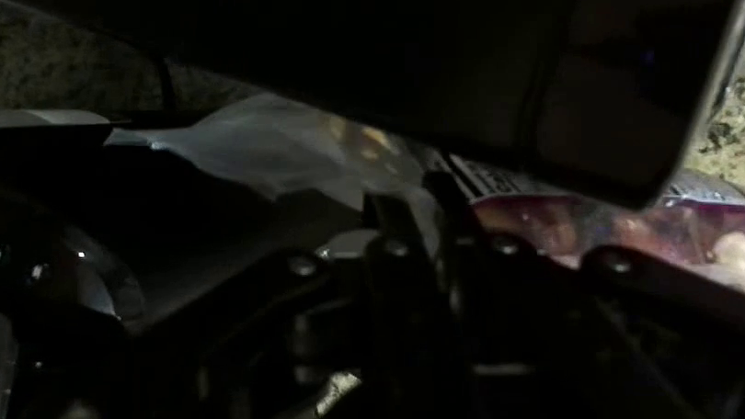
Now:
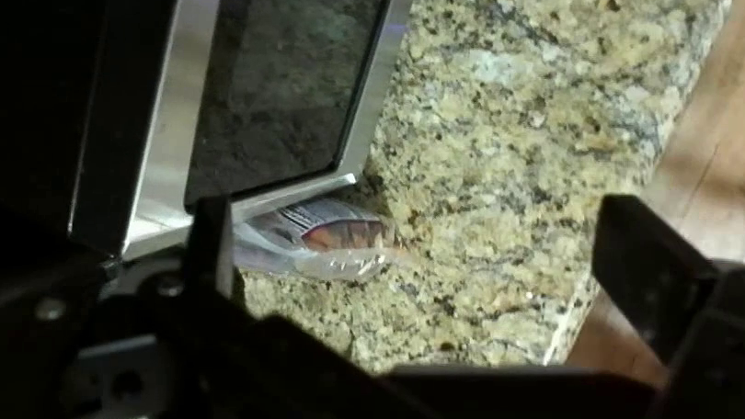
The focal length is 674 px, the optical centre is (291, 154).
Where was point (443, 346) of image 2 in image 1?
out of view
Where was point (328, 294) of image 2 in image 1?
hidden
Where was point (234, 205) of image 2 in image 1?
[701, 132]
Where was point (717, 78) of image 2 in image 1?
out of view
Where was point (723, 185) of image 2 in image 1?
out of view
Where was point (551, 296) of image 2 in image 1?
out of view
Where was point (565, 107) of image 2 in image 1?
out of view
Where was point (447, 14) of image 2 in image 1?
out of view
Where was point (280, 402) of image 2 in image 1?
on the gripper
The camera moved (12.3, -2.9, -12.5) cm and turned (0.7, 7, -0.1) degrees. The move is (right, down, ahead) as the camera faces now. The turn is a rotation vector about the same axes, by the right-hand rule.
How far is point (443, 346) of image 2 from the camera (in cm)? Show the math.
Match in image 1: out of view, so can't triangulate
Estimated depth ≈ 51.4 cm
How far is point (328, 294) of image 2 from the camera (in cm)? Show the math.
Match in image 1: hidden, so can't triangulate
Estimated depth ≈ 55.6 cm
